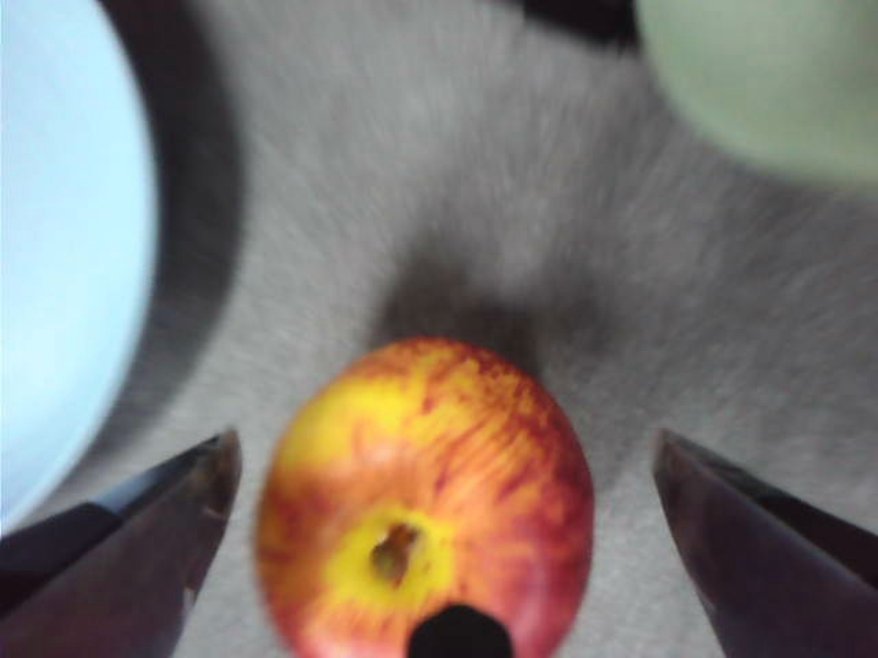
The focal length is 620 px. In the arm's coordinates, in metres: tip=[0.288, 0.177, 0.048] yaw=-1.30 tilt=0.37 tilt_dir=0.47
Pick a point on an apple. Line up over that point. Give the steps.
Apple: at (428, 487)
Spot straight below the gripper: (449, 446)
Offset right in the picture ≈ -0.001 m
Offset up in the picture ≈ -0.002 m
Picture right, in the arm's axes = (cos(yaw), sin(yaw)) = (cos(-1.30), sin(-1.30)) = (0.267, -0.964)
Picture up, in the arm's axes = (-sin(yaw), cos(yaw)) = (0.964, 0.267)
Move = offset right * picture right + offset up * picture up = -0.001 * (0.267, -0.964) + (-0.002) * (0.964, 0.267) = (-0.002, 0.000) m
Target = tip + move = (0.288, 0.177) + (-0.002, 0.000) = (0.286, 0.177) m
Length of the move = sqrt((-0.002)^2 + 0.000^2) = 0.002 m
Lined up before the move (within 0.02 m)? 0.002 < 0.02, so yes
